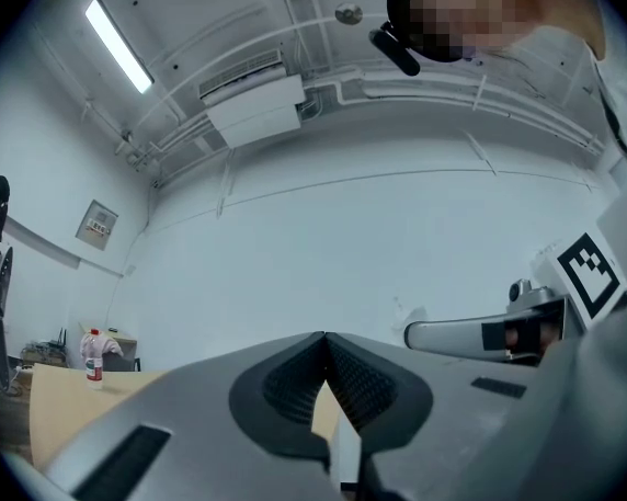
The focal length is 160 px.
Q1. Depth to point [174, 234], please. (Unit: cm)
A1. 166.3 cm

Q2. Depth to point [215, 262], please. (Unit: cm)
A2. 129.6 cm

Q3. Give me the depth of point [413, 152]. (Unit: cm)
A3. 125.1 cm

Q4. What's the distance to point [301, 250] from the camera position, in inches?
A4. 44.3 in

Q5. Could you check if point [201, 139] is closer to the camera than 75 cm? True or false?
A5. false

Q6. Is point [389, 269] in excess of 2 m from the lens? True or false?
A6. false

